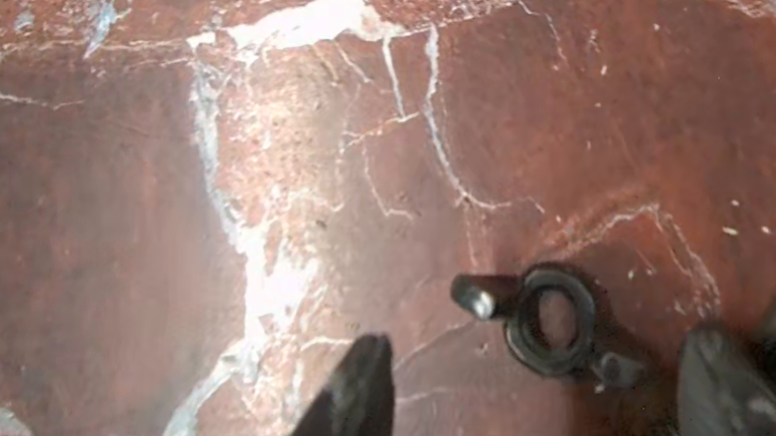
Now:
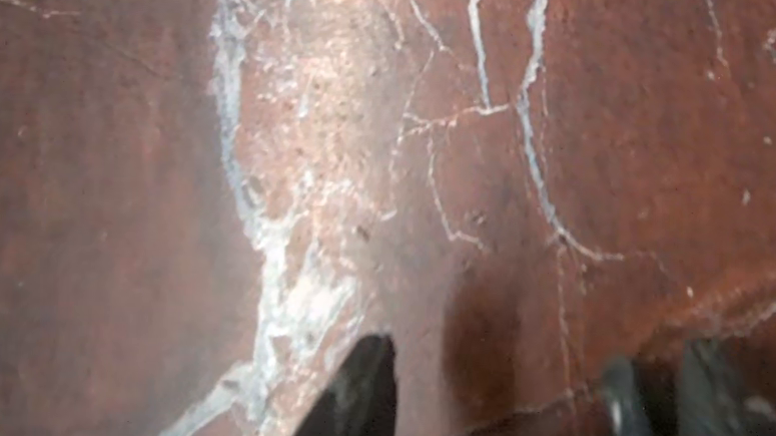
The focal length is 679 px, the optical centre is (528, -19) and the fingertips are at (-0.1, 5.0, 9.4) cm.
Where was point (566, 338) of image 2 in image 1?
[476, 269]
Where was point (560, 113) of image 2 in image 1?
[455, 111]
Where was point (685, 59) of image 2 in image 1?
[537, 59]
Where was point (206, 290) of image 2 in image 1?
[203, 291]
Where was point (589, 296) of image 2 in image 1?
[489, 236]
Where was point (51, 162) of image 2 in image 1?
[68, 218]
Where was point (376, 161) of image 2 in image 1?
[326, 170]
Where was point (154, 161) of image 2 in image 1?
[153, 202]
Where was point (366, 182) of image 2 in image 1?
[320, 187]
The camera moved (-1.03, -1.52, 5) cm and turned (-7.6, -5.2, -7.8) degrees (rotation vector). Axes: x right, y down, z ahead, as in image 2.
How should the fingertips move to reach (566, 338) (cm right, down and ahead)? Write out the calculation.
Match in image 1: (476, 269)
Lens distortion: small
Without the rotation = (476, 269) rotated by (7.6, 5.2, 7.8) degrees = (508, 162)
Disparity in y = 162 − 338 = -176 px
Pixels from centre = 162 − (-19) = 181 px
Depth = (focal length × move down − pixels from centre × move ahead) / disparity = (679 × (-1.52) − 181 × 5) / (-176) = (-1032.08 − 905) / (-176) = -1937.08 / (-176) = 11.0 cm
Right of the camera ≈ 0.6 cm
Down from the camera ≈ 5.4 cm
Offset = (right, down, depth) − fingertips = (0.6, 5.4, 11.0) − (-0.1, 5.0, 9.4) = (0.7, 0.4, 1.6) cm
Between the fingers? maybe
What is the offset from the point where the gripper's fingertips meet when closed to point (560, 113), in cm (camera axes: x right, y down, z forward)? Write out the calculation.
Match in image 1: (455, 111)
Lens distortion: small
Without the rotation = (455, 111) rotated by (7.6, 5.2, 7.8) degrees = (507, 12)
Disparity in y = 12 − 113 = -101 px
Pixels from centre = 12 − (-19) = 31 px
Depth = (focal length × move down − pixels from centre × move ahead) / disparity = (679 × (-1.52) − 31 × 5) / (-101) = (-1032.08 − 155) / (-101) = -1187.08 / (-101) = 11.8 cm
Right of the camera ≈ 0.5 cm
Down from the camera ≈ 2.1 cm
Offset = (right, down, depth) − fingertips = (0.5, 2.1, 11.8) − (-0.1, 5.0, 9.4) = (0.6, -2.9, 2.4) cm
Between the fingers? no
